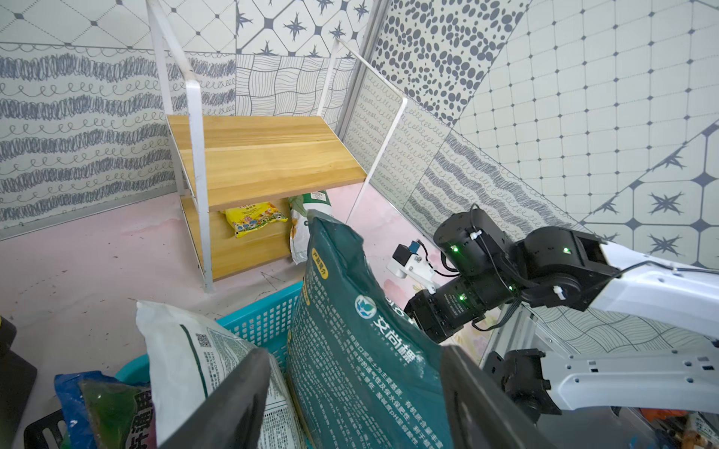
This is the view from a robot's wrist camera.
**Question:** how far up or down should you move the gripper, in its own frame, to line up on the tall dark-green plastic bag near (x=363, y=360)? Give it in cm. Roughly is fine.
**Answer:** 8 down

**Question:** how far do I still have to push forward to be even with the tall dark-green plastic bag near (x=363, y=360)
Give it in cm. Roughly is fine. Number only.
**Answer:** 6

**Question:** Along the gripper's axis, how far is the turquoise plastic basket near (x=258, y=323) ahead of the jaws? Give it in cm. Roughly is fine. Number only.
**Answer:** 21

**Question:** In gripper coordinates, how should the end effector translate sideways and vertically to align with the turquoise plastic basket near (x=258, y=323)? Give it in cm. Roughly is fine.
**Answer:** 14 left, 21 down

